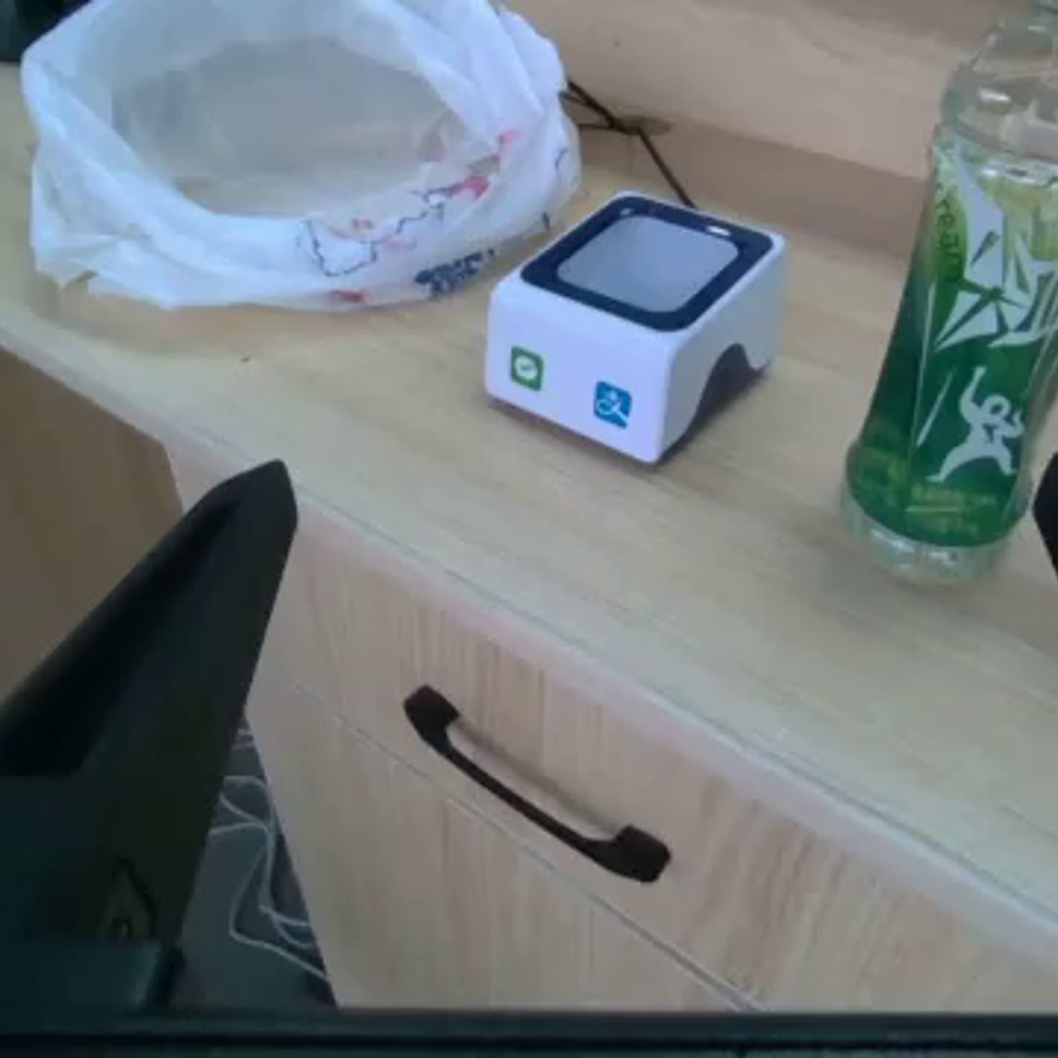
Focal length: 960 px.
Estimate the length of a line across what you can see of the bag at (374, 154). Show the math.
Physical span ≈ 30.8 cm
Edges: (36, 154), (577, 154)
Apparent span = 577 - 36 = 541 px
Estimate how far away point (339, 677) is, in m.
0.49
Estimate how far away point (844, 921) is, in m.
0.33
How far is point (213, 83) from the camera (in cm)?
63.9
